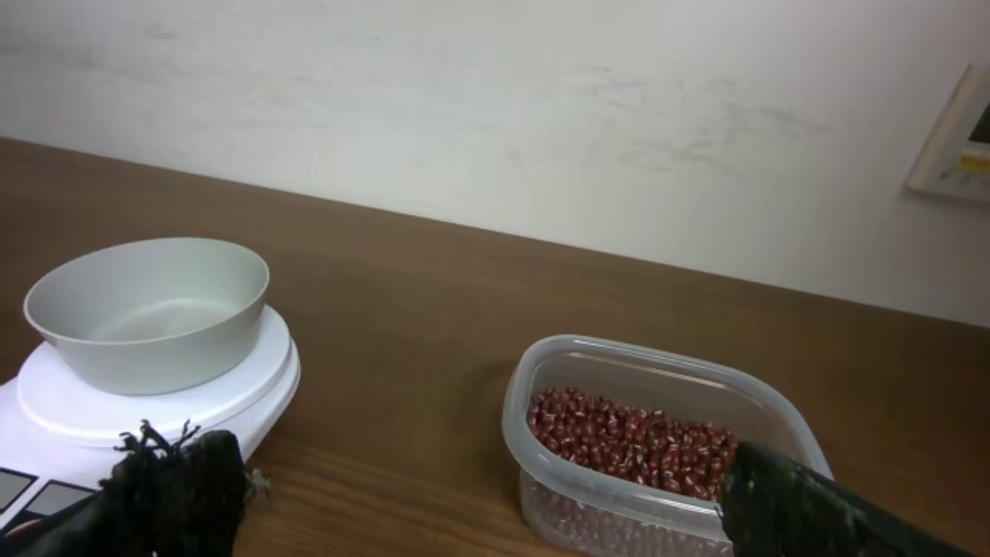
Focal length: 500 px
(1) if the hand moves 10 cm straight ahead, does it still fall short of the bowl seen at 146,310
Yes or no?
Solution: yes
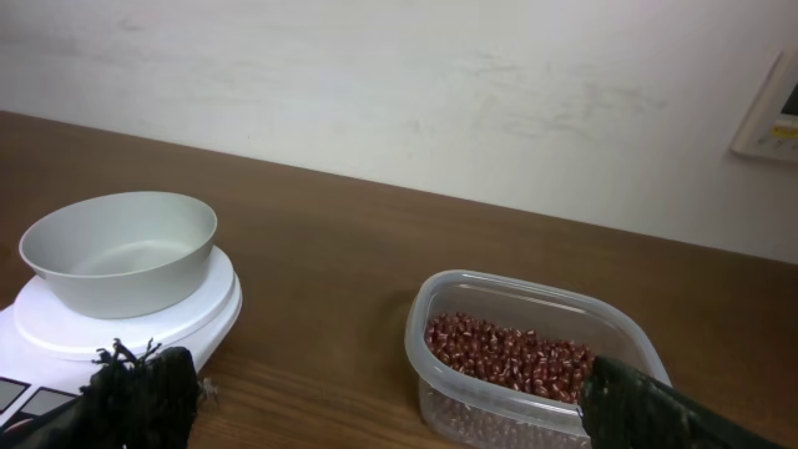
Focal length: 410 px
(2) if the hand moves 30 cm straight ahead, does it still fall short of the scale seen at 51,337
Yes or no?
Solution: no
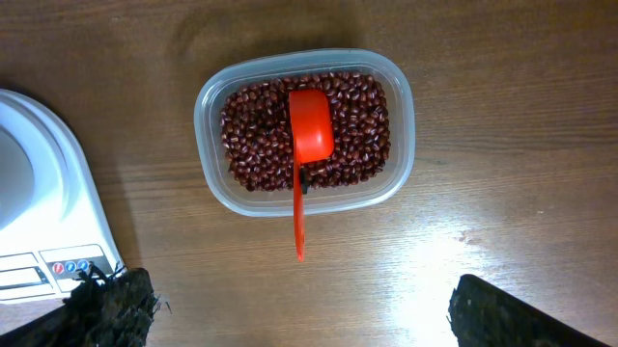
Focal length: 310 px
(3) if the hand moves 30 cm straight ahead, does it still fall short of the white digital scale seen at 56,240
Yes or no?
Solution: no
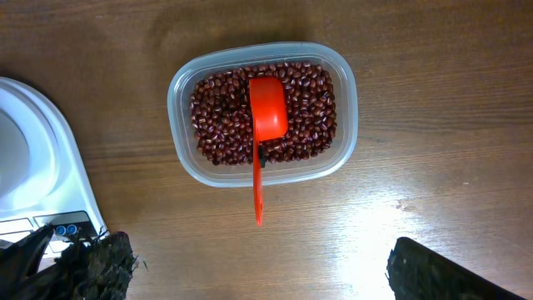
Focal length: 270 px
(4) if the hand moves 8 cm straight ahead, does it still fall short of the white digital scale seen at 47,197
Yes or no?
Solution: yes
